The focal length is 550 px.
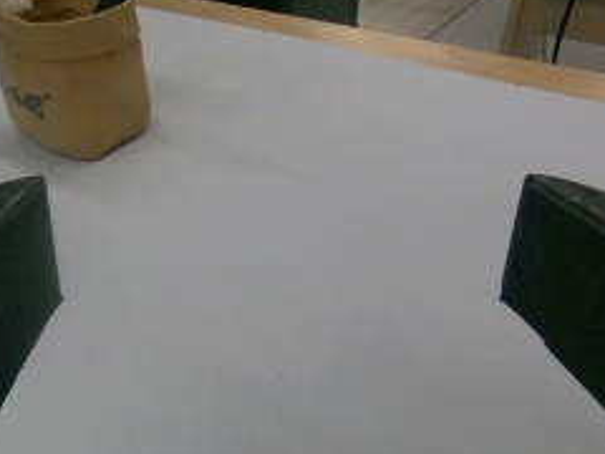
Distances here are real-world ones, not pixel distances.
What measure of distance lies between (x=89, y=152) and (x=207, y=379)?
6.28 inches

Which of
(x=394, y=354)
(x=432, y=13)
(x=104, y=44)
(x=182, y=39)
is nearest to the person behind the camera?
(x=394, y=354)

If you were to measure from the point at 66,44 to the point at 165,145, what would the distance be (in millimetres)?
79

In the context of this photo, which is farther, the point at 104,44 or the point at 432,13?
the point at 432,13

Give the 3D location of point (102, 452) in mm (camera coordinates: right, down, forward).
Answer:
(-62, 70, 164)

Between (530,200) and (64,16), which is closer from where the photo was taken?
(530,200)

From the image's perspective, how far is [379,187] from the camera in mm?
279

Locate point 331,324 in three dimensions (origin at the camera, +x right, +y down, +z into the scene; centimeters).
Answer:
(1.0, 3.6, 20.8)

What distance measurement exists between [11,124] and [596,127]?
34.9 cm

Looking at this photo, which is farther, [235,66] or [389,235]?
[235,66]

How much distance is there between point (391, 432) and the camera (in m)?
0.17

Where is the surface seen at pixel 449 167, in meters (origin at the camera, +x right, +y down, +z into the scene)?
(0.076, -0.031, 0.296)

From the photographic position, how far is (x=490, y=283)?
227 millimetres

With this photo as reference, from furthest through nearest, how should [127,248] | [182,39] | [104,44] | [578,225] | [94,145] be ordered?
1. [182,39]
2. [94,145]
3. [104,44]
4. [127,248]
5. [578,225]

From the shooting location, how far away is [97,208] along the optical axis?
0.855ft

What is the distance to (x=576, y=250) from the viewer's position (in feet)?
0.29

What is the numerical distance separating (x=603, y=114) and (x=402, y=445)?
26.6 cm

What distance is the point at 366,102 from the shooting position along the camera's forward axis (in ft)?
1.16

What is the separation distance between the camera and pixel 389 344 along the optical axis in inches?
7.94

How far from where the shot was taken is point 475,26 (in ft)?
8.15

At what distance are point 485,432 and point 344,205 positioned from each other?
0.12m

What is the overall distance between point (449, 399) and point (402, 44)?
1.219 feet

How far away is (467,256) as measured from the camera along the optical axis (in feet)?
0.79
